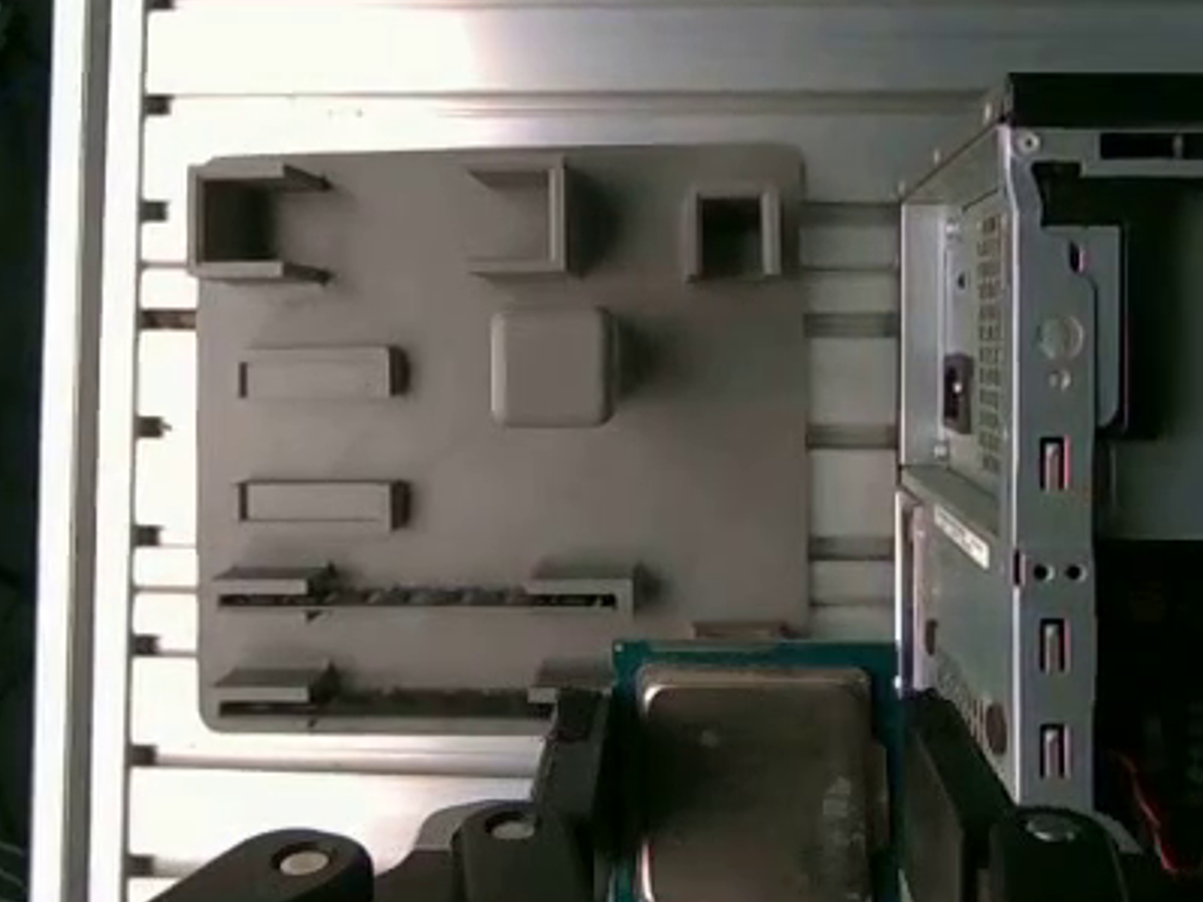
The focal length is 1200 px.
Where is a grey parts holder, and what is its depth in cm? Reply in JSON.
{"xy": [562, 348], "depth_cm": 28.4}
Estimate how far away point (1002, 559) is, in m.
0.261
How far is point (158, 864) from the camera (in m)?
0.433
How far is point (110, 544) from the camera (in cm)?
43.6
